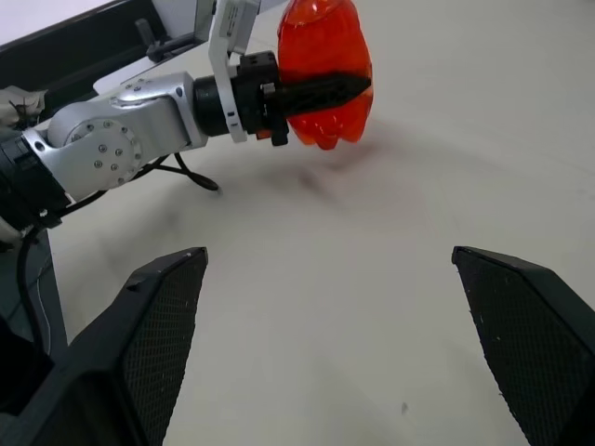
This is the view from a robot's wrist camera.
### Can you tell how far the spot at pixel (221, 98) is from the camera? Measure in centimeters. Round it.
Approximately 30 centimeters

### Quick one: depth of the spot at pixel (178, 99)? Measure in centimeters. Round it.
Approximately 30 centimeters

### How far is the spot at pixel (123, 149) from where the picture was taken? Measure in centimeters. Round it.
Approximately 29 centimeters

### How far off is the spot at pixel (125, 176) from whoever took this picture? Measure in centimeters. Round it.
Approximately 30 centimeters

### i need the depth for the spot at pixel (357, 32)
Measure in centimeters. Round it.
Approximately 28 centimeters

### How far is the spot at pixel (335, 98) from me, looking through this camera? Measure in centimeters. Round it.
Approximately 30 centimeters

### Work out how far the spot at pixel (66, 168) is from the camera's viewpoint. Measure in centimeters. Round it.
Approximately 27 centimeters

